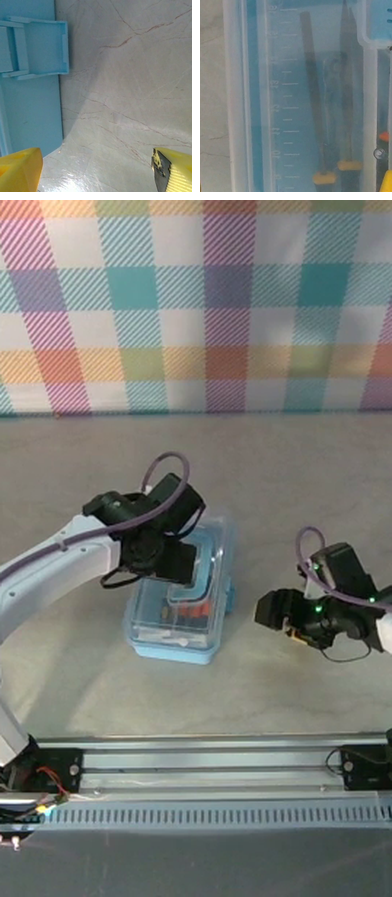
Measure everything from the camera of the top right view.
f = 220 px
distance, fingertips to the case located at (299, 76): 13.7cm.
